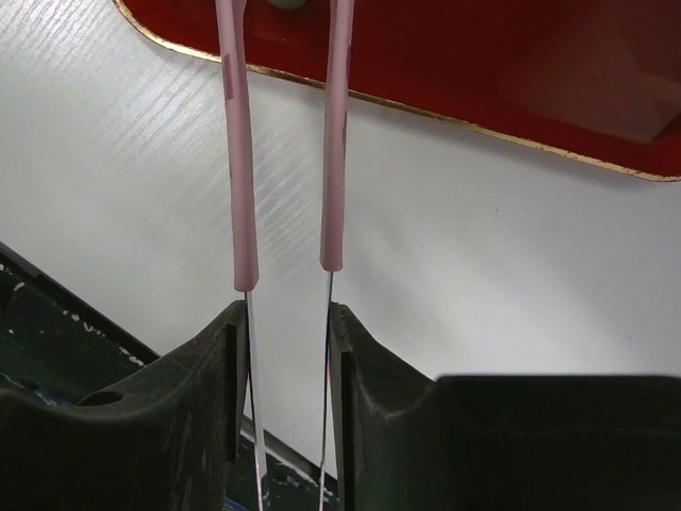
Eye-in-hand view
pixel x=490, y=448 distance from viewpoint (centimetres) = 3
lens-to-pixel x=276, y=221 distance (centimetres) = 21
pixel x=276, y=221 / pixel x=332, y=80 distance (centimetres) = 8
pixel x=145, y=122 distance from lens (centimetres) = 18
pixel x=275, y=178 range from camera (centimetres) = 20
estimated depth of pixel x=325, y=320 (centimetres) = 24
